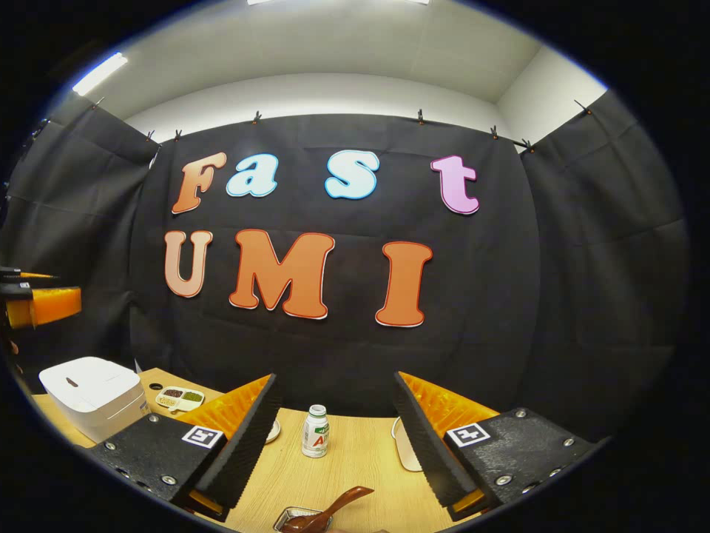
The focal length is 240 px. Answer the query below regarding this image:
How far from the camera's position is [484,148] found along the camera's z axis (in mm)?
823

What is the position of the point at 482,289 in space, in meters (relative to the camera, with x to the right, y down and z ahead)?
(0.452, 0.087, 0.748)

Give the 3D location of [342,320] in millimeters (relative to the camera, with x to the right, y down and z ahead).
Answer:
(-37, 196, 735)

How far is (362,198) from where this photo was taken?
2.562 ft

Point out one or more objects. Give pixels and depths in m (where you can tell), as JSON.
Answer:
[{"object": "metal holder", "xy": [296, 519]}, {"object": "small bottle", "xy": [315, 431], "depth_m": 0.380}, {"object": "rice cooker", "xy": [95, 394]}, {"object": "wooden spoon", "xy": [326, 511]}]

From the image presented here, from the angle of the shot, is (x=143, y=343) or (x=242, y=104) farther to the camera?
(x=242, y=104)

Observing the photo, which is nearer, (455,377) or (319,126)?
(455,377)

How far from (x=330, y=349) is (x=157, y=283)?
0.78 m

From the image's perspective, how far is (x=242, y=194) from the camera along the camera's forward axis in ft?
2.56

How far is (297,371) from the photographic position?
715mm

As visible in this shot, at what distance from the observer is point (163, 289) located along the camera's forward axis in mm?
748

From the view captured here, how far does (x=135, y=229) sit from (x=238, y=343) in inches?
30.16

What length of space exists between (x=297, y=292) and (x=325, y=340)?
0.20m

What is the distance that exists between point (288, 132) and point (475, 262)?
93.0 centimetres

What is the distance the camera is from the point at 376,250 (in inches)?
29.96

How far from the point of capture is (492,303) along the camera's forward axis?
0.74m

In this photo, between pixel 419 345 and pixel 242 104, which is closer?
pixel 419 345

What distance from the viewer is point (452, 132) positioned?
0.83 metres
